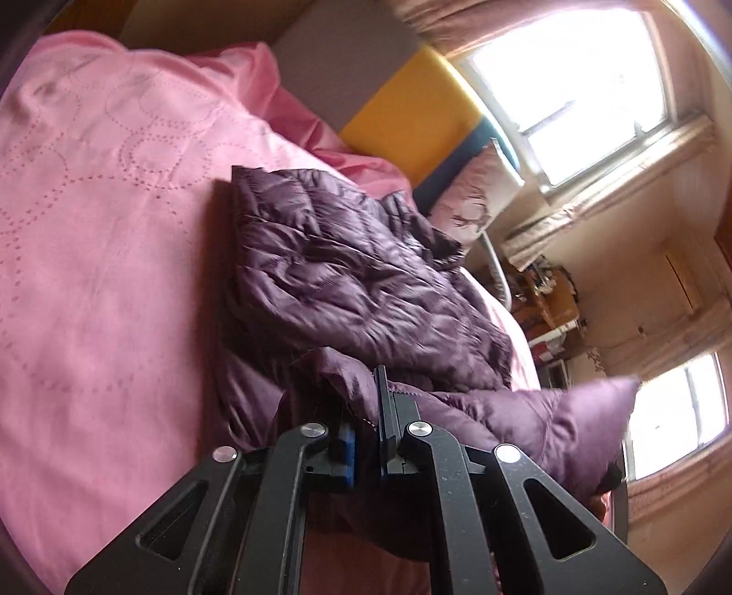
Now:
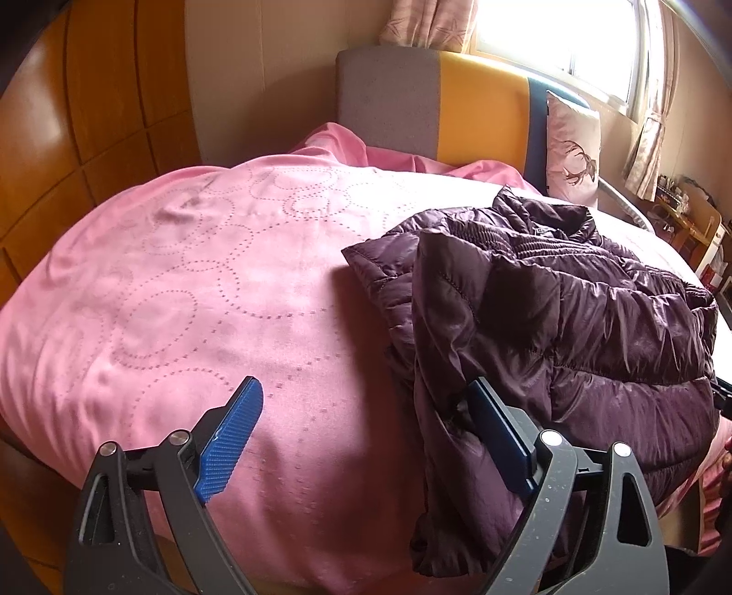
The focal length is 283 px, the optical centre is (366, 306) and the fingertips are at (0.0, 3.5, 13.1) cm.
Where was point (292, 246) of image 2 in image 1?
[98, 229]
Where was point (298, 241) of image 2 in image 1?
[109, 221]
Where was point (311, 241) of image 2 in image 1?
[125, 228]
